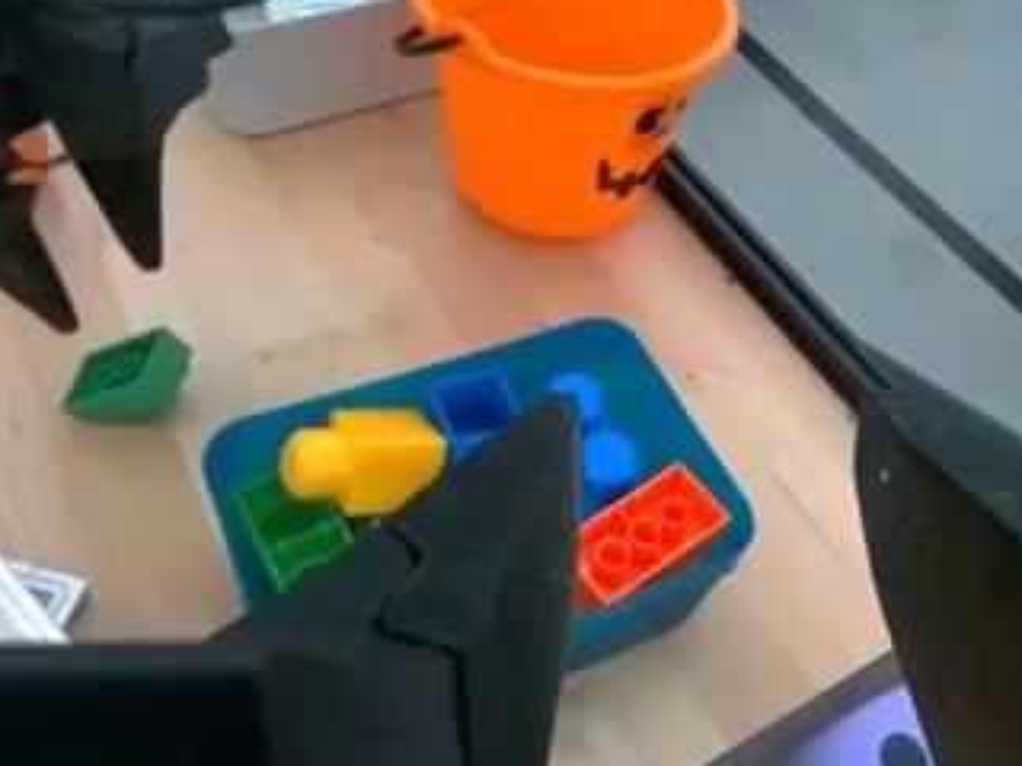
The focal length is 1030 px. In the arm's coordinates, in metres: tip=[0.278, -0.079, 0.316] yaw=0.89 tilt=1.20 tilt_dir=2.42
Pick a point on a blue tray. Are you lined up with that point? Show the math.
Blue tray: pixel (592, 346)
Going straight down, the gripper lands: below the image
Error right in the image: about 0.005 m
Error up in the image: about 0.247 m
Image right, in the arm's axes = (cos(yaw), sin(yaw)) = (cos(0.89), sin(0.89)) = (0.629, 0.777)
Image up, in the arm's axes = (-sin(yaw), cos(yaw)) = (-0.777, 0.629)
Move = error right * image right + error up * image up = 0.005 * (0.629, 0.777) + 0.247 * (-0.777, 0.629) = (-0.189, 0.159) m
New position = tip + move = (0.278, -0.079) + (-0.189, 0.159) = (0.089, 0.080) m
Length of the move = sqrt((-0.189)^2 + 0.159^2) = 0.247 m
Lined up (within 0.02 m)? 0.247 >= 0.02, so no
